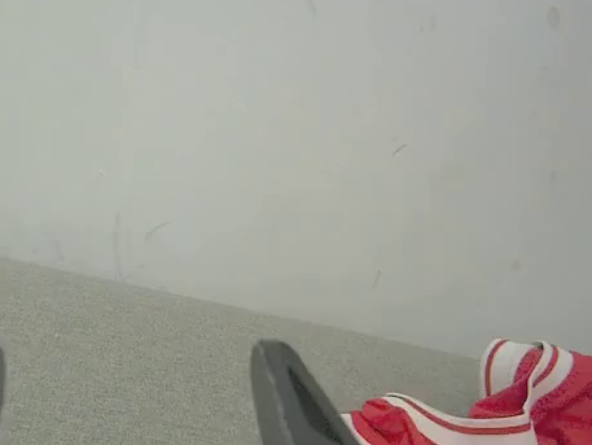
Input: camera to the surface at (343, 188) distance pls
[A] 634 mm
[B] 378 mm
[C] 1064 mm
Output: [A] 634 mm
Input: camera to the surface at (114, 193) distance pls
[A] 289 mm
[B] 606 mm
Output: [B] 606 mm
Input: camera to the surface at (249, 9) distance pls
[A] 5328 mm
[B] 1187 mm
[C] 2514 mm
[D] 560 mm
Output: [D] 560 mm
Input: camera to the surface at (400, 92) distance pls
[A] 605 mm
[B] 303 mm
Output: [A] 605 mm
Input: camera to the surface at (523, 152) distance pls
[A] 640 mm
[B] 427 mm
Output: [A] 640 mm
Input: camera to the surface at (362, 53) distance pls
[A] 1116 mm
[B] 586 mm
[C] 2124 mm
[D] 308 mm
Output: [B] 586 mm
